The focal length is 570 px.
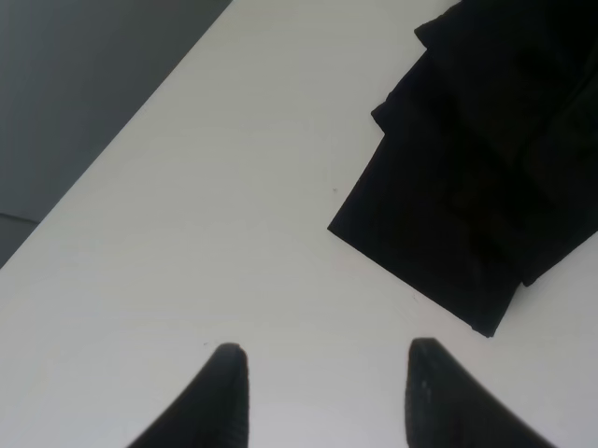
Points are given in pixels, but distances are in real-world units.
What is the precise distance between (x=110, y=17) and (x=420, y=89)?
1.069ft

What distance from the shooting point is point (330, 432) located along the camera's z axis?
1.320ft

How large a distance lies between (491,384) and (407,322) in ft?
0.22

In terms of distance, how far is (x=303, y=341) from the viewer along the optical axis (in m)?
0.42

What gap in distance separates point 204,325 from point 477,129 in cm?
24.8

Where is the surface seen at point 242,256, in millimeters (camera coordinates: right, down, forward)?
(-43, 28, 444)

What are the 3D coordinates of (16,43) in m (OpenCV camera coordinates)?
(-0.249, -0.157, 0.508)

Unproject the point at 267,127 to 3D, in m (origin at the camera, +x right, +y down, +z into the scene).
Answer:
(-0.024, -0.075, 0.457)

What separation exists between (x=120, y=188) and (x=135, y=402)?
0.577ft

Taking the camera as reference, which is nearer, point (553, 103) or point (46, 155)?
point (553, 103)

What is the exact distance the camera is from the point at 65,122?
58.8cm

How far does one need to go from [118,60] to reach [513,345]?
0.44 m

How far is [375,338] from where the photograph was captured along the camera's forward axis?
40.6cm

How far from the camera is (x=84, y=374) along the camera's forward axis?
0.46 meters

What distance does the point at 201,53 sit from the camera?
0.48m

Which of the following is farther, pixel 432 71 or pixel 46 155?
pixel 46 155

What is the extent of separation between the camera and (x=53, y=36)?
1.721 ft

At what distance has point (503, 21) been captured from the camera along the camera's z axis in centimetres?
39.1

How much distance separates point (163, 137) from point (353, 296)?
8.24 inches

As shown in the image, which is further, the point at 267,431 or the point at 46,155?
the point at 46,155

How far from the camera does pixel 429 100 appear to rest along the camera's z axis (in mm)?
397
